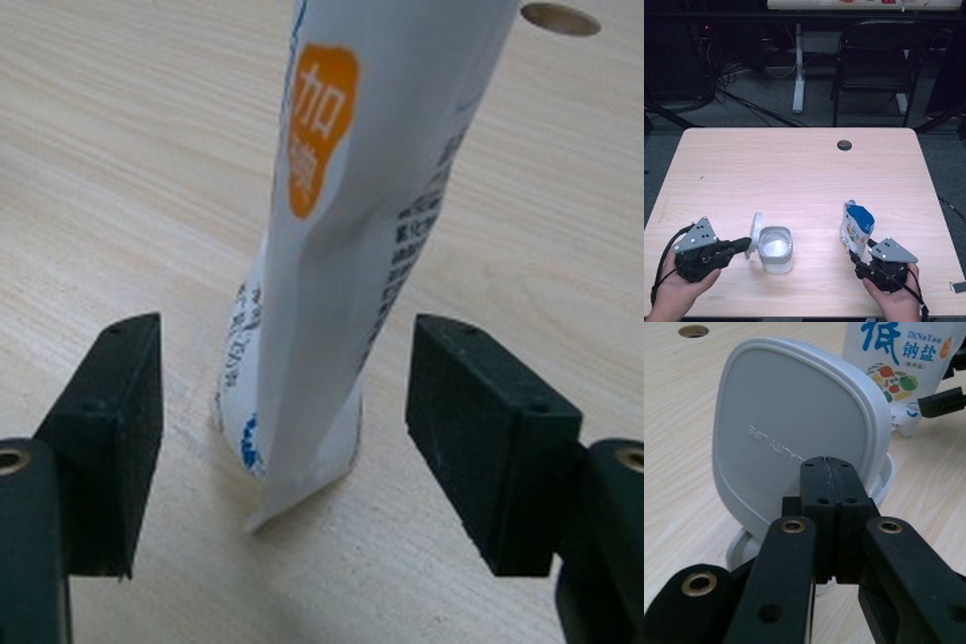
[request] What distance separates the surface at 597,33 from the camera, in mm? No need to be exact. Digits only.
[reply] 390
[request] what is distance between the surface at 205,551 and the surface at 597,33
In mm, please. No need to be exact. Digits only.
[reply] 397
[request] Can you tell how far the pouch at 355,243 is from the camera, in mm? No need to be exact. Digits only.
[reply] 70
